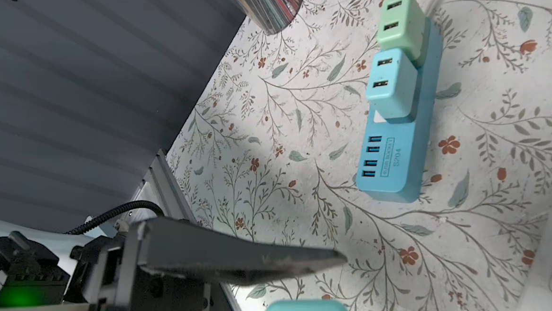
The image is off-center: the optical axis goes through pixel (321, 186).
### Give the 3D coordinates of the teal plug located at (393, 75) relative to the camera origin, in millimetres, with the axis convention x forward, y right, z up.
(243, 64, 78)

